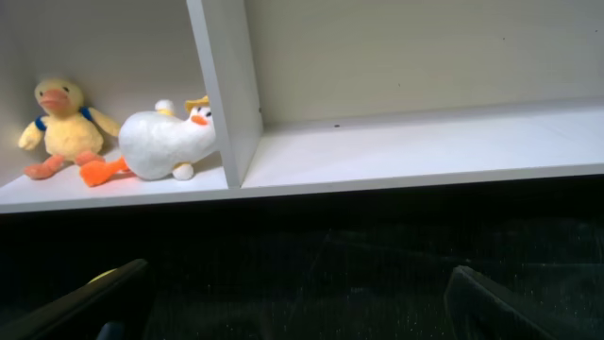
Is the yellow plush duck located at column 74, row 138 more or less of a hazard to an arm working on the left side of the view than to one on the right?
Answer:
More
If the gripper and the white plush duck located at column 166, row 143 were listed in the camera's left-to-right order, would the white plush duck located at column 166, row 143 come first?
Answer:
Yes
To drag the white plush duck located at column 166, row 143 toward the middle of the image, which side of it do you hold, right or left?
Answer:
Right
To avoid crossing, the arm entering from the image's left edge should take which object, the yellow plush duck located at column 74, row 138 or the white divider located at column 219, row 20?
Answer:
The yellow plush duck
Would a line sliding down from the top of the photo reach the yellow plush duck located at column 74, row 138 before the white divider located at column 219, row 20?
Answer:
No
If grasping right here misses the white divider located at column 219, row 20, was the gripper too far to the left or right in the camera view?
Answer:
Right
